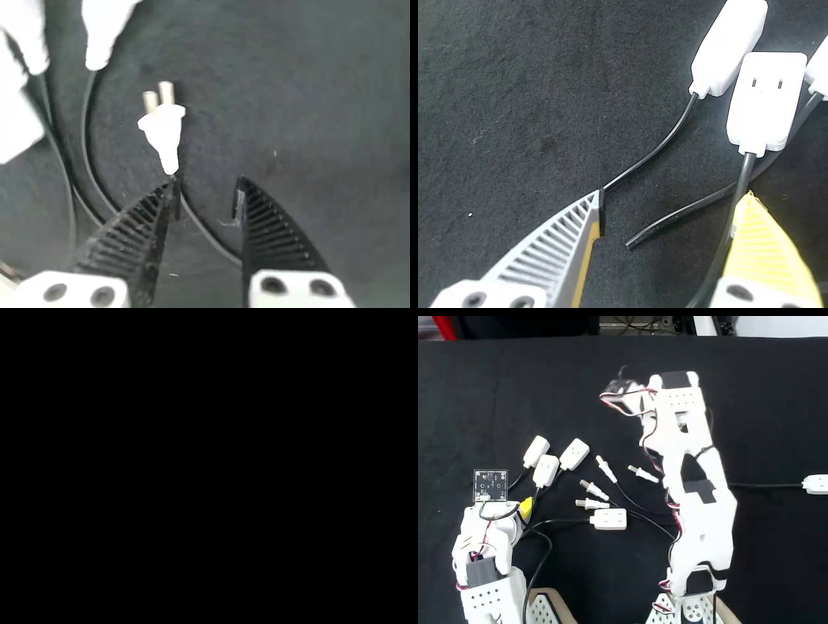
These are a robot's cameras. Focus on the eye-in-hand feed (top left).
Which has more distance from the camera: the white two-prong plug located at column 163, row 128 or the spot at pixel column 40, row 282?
white two-prong plug located at column 163, row 128
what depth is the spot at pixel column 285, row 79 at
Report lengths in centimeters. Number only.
14.8
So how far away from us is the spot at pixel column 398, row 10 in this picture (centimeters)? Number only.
12.9
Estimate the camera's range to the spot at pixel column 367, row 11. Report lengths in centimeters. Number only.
13.1
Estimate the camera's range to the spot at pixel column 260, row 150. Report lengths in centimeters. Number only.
16.9
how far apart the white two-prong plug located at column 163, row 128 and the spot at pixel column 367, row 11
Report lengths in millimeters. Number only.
113
